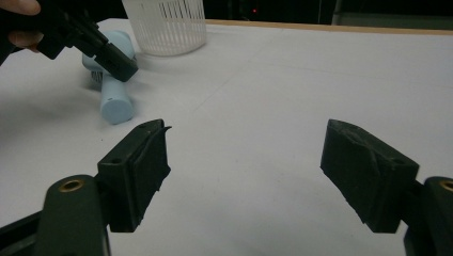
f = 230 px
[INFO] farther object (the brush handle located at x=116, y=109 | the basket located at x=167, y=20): basket
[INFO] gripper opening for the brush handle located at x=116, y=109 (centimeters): 2.6
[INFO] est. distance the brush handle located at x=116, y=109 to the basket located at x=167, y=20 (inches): 7.0
